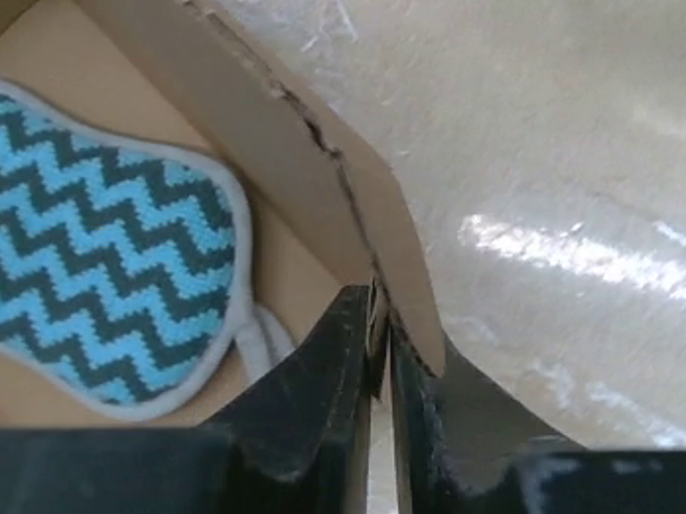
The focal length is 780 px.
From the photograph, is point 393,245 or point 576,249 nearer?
point 393,245

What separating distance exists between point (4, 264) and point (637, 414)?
0.699ft

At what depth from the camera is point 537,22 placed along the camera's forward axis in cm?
26.1

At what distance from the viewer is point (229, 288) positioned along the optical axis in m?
0.251

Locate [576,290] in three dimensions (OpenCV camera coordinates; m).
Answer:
(0.076, 0.011, 0.248)

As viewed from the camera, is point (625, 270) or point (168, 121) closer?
point (625, 270)

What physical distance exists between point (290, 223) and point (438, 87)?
70mm

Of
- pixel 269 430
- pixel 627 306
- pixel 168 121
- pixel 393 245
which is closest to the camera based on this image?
pixel 269 430

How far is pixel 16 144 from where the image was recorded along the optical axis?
0.273m

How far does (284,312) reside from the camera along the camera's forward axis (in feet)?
0.877

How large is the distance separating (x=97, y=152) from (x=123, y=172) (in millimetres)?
13

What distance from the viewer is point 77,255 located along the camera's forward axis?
26.1 centimetres

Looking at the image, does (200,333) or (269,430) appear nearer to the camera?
(269,430)

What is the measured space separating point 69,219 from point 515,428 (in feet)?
0.702

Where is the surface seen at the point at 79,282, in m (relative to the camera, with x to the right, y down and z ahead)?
(-0.086, 0.008, 0.260)

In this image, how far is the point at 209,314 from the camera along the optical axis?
248 millimetres

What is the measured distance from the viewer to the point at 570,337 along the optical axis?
0.811ft

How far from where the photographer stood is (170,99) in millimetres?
276

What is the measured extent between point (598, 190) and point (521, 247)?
32mm

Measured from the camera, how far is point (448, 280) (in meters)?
0.258

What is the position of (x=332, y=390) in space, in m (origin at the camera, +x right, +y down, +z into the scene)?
(-0.001, 0.016, 0.094)

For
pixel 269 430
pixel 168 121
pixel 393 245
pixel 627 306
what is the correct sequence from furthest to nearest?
1. pixel 168 121
2. pixel 627 306
3. pixel 393 245
4. pixel 269 430

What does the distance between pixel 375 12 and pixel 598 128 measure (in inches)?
3.50
